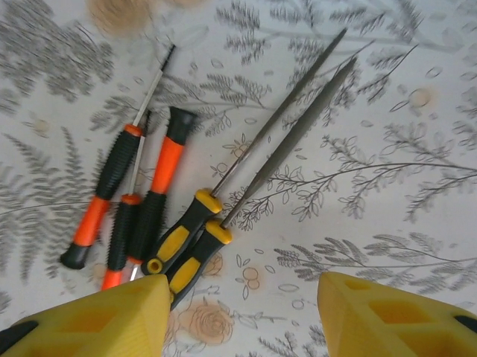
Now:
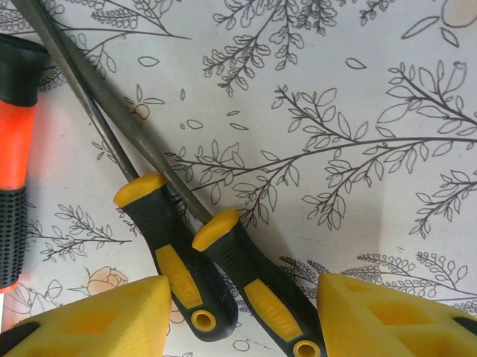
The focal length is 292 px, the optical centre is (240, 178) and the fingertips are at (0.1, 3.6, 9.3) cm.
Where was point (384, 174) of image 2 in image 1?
[386, 184]
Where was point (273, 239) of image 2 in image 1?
[321, 225]
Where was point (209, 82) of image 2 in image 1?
[285, 133]
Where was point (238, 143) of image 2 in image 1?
[300, 167]
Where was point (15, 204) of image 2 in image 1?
[160, 204]
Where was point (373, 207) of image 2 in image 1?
[380, 204]
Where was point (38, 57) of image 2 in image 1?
[191, 118]
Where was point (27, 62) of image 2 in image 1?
[187, 121]
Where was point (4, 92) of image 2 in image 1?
[174, 136]
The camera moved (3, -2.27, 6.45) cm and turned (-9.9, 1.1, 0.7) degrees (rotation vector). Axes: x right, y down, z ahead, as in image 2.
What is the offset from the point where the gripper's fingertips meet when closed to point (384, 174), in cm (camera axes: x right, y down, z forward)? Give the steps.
Match in image 1: (386, 184)
Lens distortion: small
With the camera's turn undone = (386, 184) rotated by (9.9, -1.1, -0.7) degrees = (380, 132)
Disparity in y = 132 - 174 = -42 px
Pixels from centre = 132 - 178 = -46 px
Depth = (focal length · move down - pixels from centre · move ahead) / disparity = (292 · (-2.27) - (-46) · 6.45) / (-42) = (-662.84 - (-296.7)) / (-42) = -366.14 / (-42) = 8.7 cm
Right of the camera = (x - centre x) · depth / focal length = (384 - 240) · 8.7 / 292 = 4.3 cm
Down from the camera = (y - centre y) · depth / focal length = (174 - 178) · 8.7 / 292 = -0.1 cm
From the fingertips = (right, down, depth) - fingertips = (4.3, -0.1, 8.7) - (0.1, 3.6, 9.3) = (4.2, -3.7, -0.6) cm
Between the fingers? no
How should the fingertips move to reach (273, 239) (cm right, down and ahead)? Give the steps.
Match in image 1: (321, 225)
Lens distortion: small
With the camera's turn undone = (321, 225) rotated by (9.9, -1.1, -0.7) degrees = (314, 173)
Disparity in y = 173 - 239 = -66 px
Pixels from centre = 173 - 178 = -5 px
Depth = (focal length · move down - pixels from centre · move ahead) / disparity = (292 · (-2.27) - (-5) · 6.45) / (-66) = (-662.84 - (-32.25)) / (-66) = -630.59 / (-66) = 9.6 cm
Right of the camera = (x - centre x) · depth / focal length = (273 - 240) · 9.6 / 292 = 1.1 cm
Down from the camera = (y - centre y) · depth / focal length = (239 - 178) · 9.6 / 292 = 2.0 cm
From the fingertips = (right, down, depth) - fingertips = (1.1, 2.0, 9.6) - (0.1, 3.6, 9.3) = (1.0, -1.6, 0.3) cm
Between the fingers? maybe
